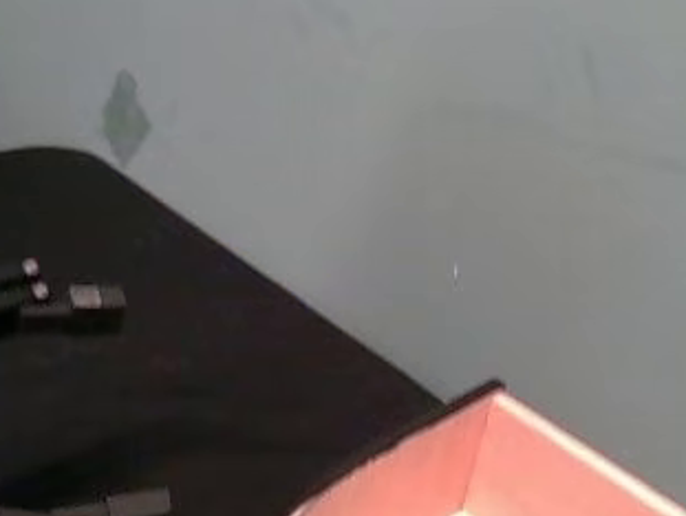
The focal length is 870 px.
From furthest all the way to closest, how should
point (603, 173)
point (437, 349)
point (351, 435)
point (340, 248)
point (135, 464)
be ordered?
1. point (340, 248)
2. point (437, 349)
3. point (351, 435)
4. point (135, 464)
5. point (603, 173)

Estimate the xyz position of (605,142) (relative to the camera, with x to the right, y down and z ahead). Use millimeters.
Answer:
(119, -52, 394)

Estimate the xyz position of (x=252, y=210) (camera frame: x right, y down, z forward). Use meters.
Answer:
(-0.062, -0.032, 0.610)

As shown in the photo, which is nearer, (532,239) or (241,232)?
(532,239)

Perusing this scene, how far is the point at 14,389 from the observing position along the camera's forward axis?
1.534 feet

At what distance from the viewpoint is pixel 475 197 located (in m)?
0.46

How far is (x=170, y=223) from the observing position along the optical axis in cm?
65.6

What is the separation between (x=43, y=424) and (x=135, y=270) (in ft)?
0.55

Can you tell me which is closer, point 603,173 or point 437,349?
point 603,173

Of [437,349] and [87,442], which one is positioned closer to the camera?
[87,442]

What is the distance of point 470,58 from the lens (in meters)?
0.44

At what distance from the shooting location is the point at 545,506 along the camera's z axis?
0.909 ft

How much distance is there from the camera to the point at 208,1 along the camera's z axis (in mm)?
583

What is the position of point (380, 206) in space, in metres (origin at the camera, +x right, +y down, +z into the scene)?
(0.023, -0.029, 0.514)

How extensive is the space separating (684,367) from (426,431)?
18.4 cm

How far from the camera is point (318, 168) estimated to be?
0.55m

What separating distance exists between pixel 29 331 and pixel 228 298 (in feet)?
0.93

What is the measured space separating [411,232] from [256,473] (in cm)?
16.3

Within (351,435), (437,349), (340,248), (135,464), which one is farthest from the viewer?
(340,248)

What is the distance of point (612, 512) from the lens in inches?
10.13

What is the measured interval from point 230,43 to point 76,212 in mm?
177

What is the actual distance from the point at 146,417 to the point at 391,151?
199 mm

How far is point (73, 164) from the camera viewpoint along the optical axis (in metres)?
0.72
